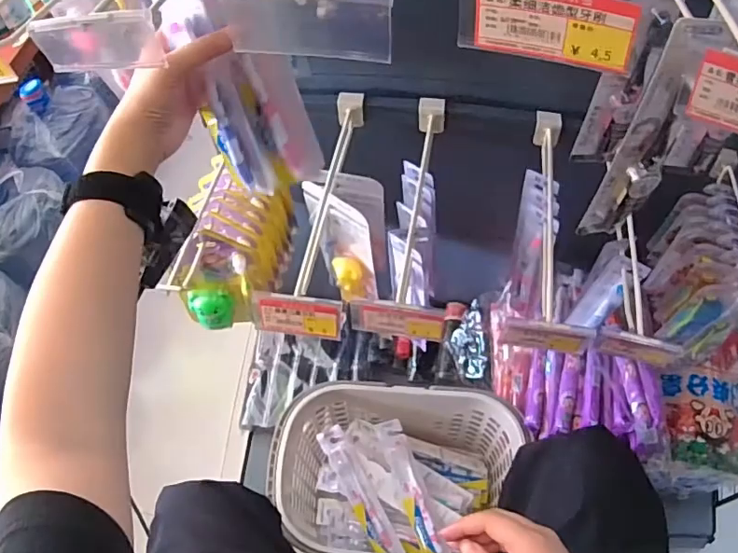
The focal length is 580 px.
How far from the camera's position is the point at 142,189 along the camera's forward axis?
0.363 m

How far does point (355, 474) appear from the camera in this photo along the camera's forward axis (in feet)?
2.800

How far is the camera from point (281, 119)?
45.5cm

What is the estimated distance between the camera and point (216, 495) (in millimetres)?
570

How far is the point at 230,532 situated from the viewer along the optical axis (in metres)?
0.531

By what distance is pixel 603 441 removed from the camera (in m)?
0.568

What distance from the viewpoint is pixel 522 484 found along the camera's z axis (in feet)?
2.004

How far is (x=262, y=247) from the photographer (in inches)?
24.97
